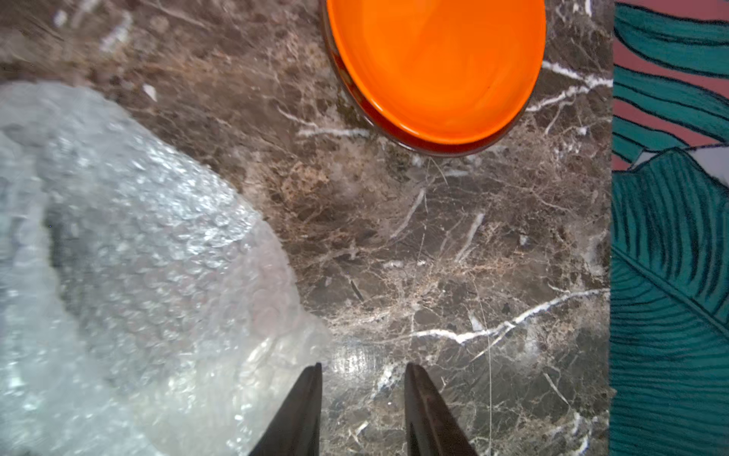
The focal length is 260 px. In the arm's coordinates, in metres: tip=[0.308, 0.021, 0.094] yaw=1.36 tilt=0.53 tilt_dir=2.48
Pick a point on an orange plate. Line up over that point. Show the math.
Orange plate: pixel (434, 66)
Spot straight below the gripper: (332, 313)
Gap right in the image ~ 0.067 m
Gap up in the image ~ 0.157 m
Image right, in the arm's axes = (cos(yaw), sin(yaw)) = (cos(1.36), sin(1.36)) = (0.209, 0.978)
Image up, in the arm's axes = (-sin(yaw), cos(yaw)) = (-0.978, 0.209)
Move = gap right * image right + gap up * image up = 0.067 * (0.209, 0.978) + 0.157 * (-0.978, 0.209) = (-0.140, 0.098) m
New position = tip + move = (0.308, 0.021) + (-0.140, 0.098) = (0.168, 0.119) m
Length of the move = sqrt((-0.140)**2 + 0.098**2) = 0.171 m
Lined up already (within 0.02 m)? 0.171 >= 0.02, so no
